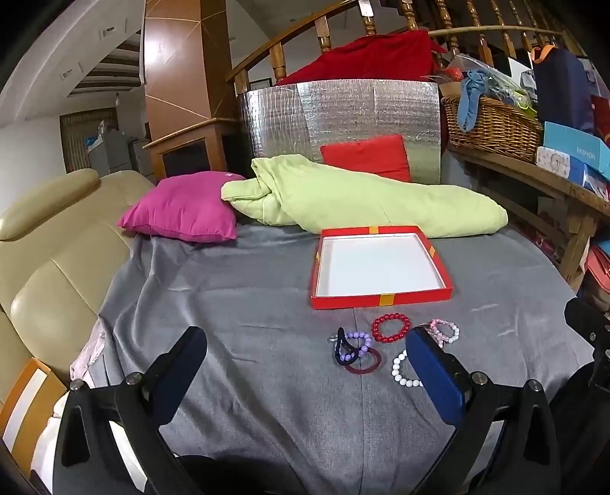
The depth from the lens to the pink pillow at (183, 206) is 63.0 cm.
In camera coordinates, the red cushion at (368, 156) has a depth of 99.7 cm.
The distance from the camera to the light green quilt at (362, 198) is 58.2 cm.
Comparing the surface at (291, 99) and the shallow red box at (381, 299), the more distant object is the surface at (291, 99).
